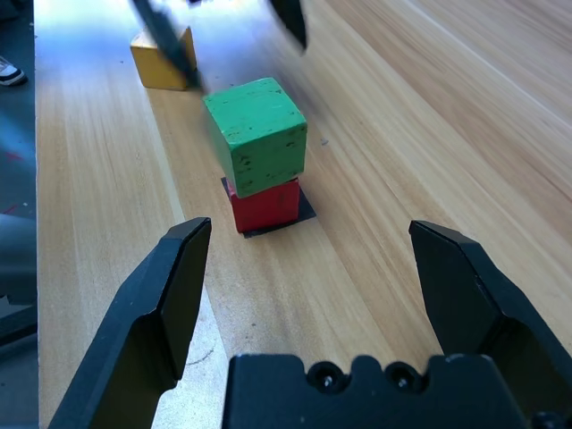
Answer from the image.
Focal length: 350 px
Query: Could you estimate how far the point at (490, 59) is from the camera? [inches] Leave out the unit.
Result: 13.0
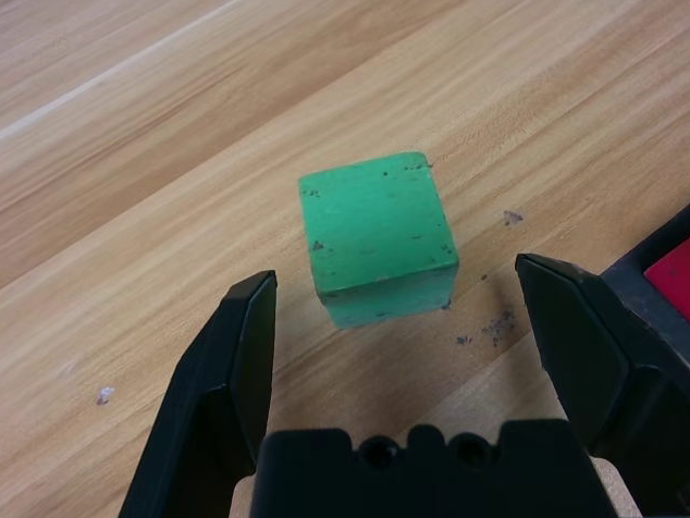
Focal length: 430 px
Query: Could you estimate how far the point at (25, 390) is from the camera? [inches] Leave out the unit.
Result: 6.2
